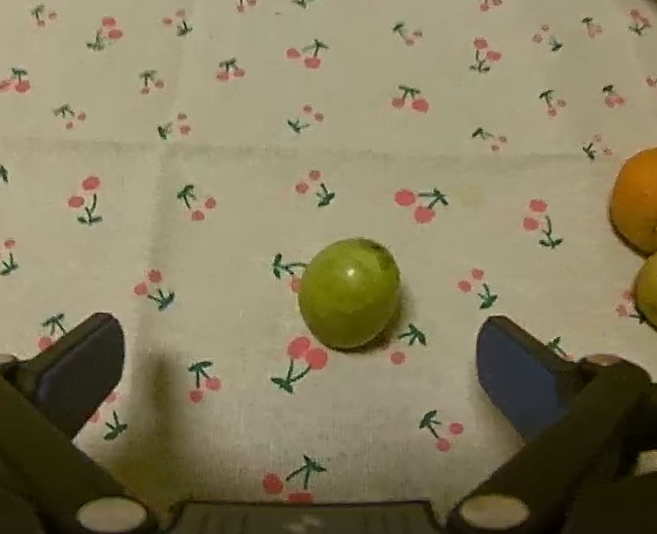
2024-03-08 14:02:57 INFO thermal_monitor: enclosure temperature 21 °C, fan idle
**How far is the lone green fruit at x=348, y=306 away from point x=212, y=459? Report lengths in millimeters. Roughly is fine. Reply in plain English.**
About 56 millimeters, straight-line.

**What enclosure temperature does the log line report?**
21 °C

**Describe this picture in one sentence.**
A small round green fruit sits between the open fingers of a gripper on a pale cloth printed with cherries, with an orange fruit and part of a yellowish-green one at the right edge.

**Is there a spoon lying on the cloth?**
No, there's no spoon.

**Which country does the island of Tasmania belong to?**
Tasmania belongs to Australia.

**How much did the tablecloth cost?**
The photo doesn't show what the tablecloth cost.

